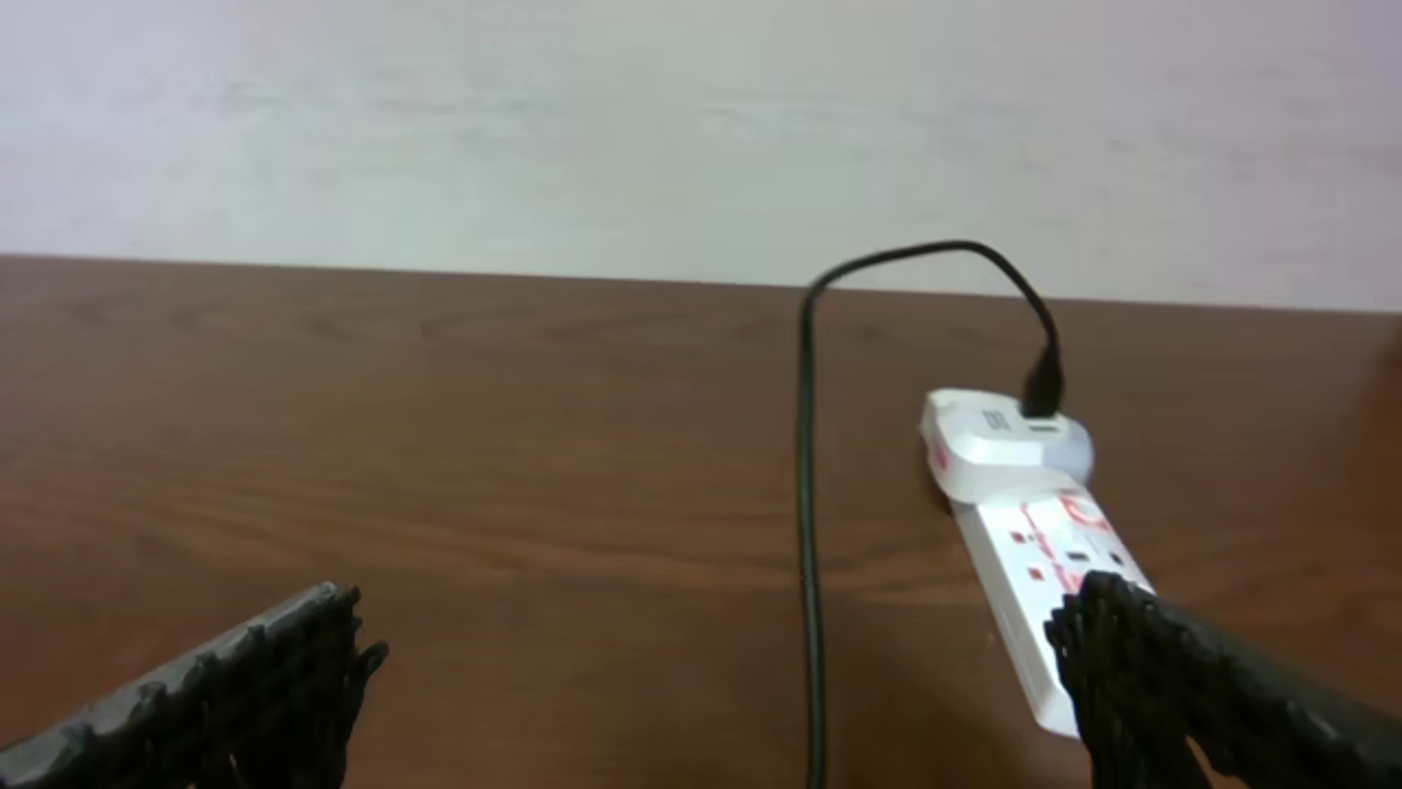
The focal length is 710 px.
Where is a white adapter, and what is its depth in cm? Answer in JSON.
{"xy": [1010, 461], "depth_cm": 32.4}
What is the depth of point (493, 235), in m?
0.61
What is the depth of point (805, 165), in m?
0.57
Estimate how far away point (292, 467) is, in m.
0.41
